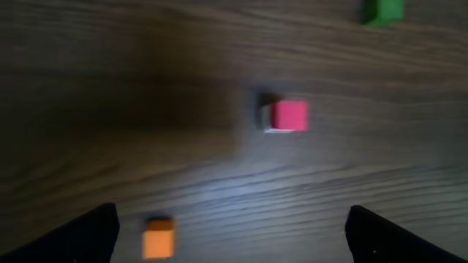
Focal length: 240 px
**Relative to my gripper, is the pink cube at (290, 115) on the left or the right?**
right

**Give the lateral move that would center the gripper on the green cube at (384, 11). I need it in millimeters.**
147 mm to the right

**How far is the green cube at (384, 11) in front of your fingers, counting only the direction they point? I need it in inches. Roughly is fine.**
8 in

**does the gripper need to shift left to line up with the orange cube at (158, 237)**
yes

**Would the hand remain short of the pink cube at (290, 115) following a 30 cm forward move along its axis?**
no

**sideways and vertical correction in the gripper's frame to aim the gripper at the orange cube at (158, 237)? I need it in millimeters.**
73 mm to the left and 115 mm down

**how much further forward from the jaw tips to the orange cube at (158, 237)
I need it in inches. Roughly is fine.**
3 in

